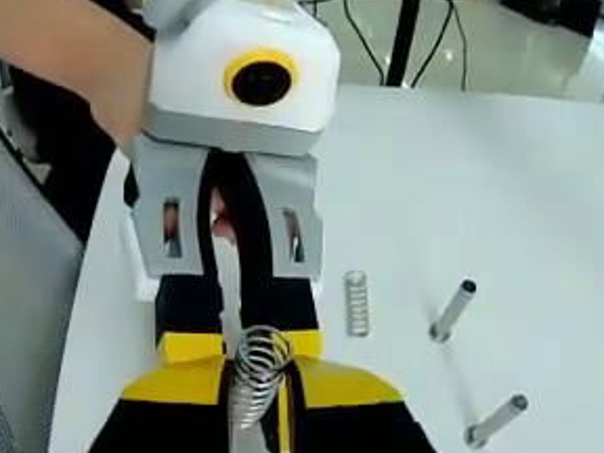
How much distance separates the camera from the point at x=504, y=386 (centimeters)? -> 29.5 cm
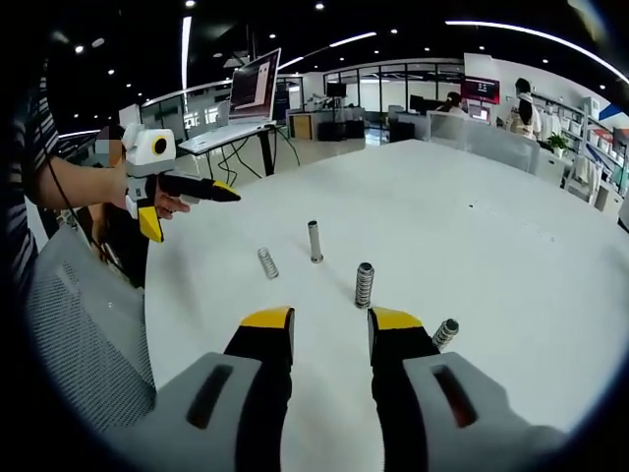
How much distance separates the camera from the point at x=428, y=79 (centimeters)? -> 389.8 cm
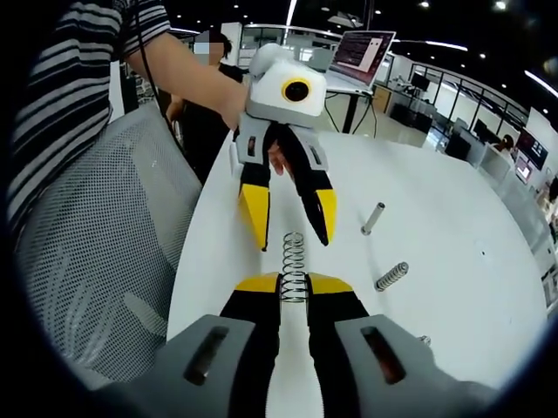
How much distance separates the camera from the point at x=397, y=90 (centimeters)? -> 378.6 cm
